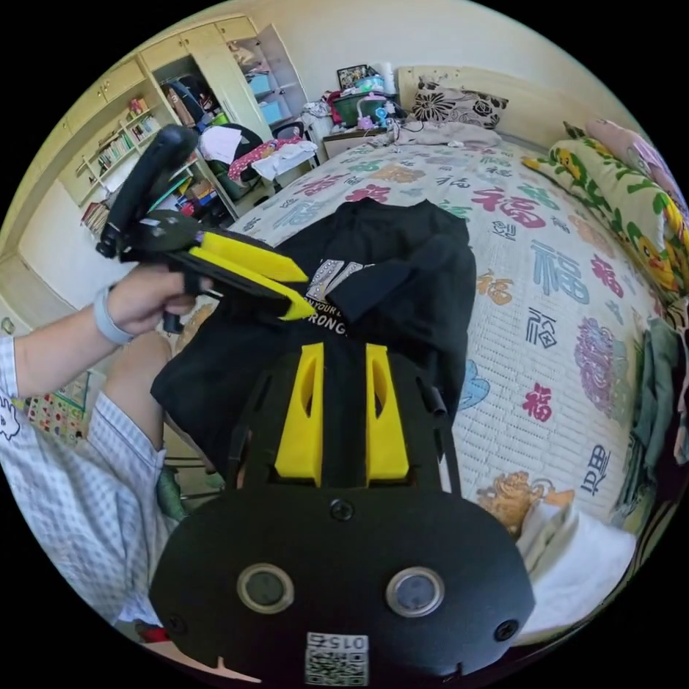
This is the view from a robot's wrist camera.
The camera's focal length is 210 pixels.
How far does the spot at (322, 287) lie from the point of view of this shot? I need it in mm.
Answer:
369 mm
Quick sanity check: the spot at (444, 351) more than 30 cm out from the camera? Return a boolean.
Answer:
False
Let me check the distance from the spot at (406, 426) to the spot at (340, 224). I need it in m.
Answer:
0.498 m
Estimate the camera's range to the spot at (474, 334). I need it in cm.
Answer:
25.3 cm
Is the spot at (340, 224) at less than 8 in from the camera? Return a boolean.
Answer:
False
